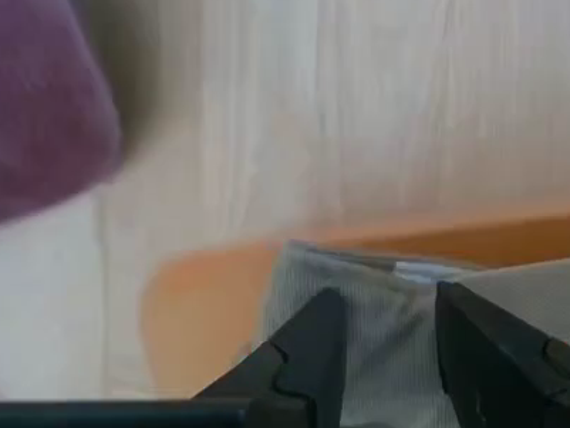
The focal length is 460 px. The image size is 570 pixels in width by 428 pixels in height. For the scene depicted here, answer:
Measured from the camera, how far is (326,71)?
0.17m

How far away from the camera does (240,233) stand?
19.3 centimetres

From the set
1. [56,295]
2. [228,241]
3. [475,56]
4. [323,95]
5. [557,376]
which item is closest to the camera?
[557,376]

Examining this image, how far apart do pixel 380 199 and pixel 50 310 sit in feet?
0.56

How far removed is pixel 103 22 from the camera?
0.20 m

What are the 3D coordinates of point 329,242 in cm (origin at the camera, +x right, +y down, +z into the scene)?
(1.8, 1.1, 18.0)

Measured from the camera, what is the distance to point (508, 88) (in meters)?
0.15

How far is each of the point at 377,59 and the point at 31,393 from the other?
23.4 centimetres

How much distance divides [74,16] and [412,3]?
0.375 ft

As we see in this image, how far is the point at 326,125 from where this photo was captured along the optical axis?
17.3 cm

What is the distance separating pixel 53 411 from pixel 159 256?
0.575 ft

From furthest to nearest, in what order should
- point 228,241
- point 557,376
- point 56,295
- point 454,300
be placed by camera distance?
point 56,295 → point 228,241 → point 454,300 → point 557,376

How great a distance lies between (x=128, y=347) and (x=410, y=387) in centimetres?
15.2

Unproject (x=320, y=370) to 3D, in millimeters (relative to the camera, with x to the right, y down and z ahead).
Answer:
(5, 23, 67)

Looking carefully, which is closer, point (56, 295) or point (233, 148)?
point (233, 148)

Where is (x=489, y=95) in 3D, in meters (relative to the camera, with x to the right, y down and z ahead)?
(0.070, -0.041, 0.151)

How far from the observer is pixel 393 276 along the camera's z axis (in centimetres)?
11.0

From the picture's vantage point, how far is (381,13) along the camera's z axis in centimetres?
15.9

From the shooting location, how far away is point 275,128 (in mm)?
181

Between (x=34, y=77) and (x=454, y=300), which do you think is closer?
(x=454, y=300)

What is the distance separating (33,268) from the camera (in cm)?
23.5

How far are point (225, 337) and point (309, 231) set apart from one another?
63 mm

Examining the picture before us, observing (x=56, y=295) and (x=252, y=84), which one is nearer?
(x=252, y=84)
